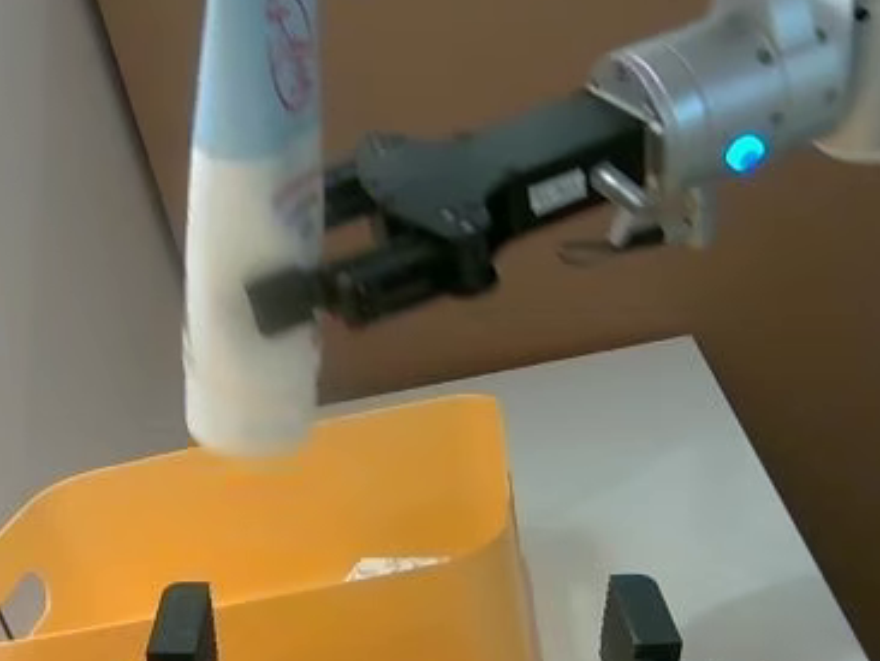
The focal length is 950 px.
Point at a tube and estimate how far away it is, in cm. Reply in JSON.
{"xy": [253, 181], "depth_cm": 28.4}
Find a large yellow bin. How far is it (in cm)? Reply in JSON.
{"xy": [397, 481], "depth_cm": 58.6}
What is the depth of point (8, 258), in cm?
70.2
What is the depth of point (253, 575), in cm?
61.9
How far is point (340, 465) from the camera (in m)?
0.585
